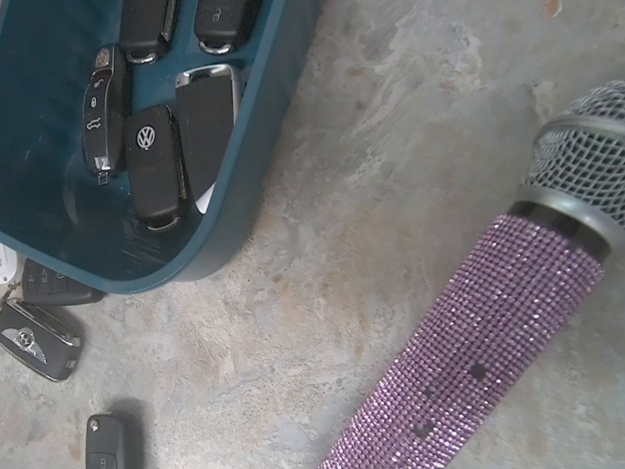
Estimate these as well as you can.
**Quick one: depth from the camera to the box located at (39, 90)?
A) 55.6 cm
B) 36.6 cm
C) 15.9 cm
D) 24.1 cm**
D) 24.1 cm

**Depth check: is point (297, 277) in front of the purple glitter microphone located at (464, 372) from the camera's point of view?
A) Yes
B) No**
B) No

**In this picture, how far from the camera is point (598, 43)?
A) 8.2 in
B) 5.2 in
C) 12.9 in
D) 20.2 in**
A) 8.2 in

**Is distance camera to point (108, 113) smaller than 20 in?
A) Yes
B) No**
A) Yes

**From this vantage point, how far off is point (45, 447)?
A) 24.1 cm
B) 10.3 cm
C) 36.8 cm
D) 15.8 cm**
A) 24.1 cm

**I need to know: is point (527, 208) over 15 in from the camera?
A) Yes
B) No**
B) No

